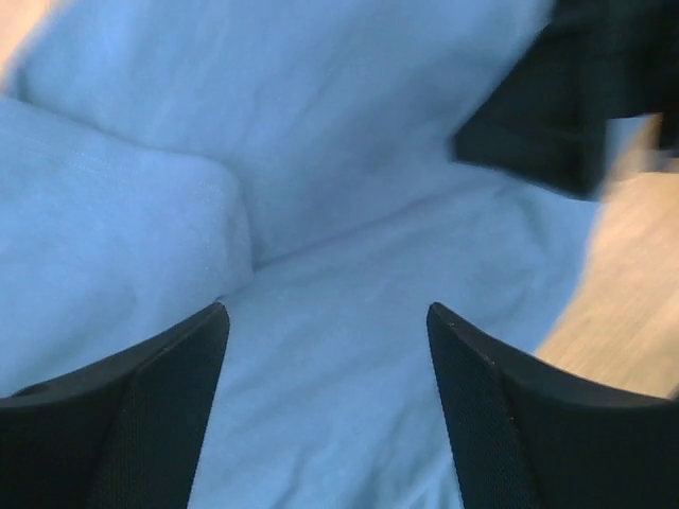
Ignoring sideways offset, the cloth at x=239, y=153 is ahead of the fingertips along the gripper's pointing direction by 4.9 inches.
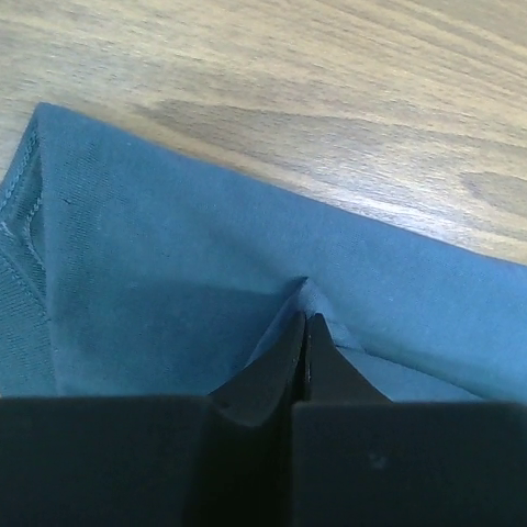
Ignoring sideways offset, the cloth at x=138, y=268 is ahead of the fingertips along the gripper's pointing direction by 0.3 inches.
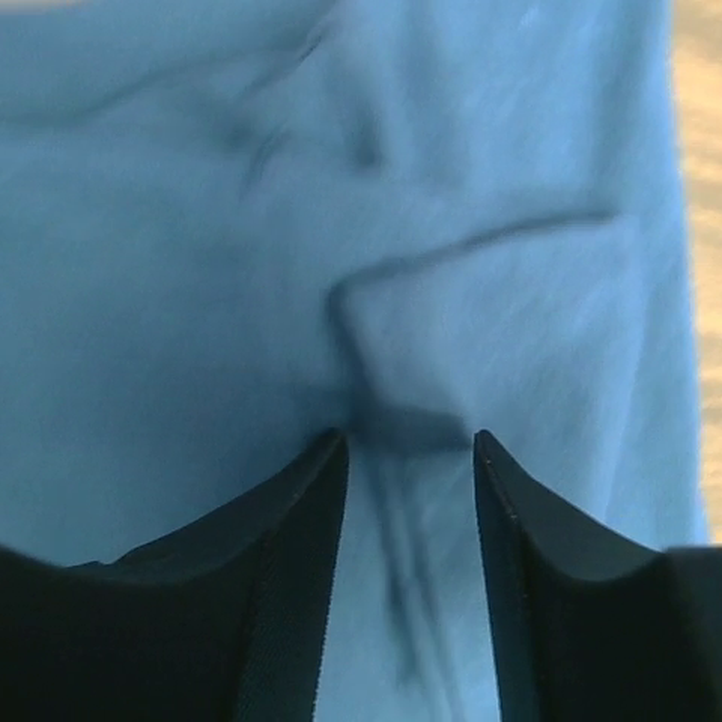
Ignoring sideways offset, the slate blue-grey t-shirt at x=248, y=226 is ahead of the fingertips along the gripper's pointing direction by 1.1 inches.
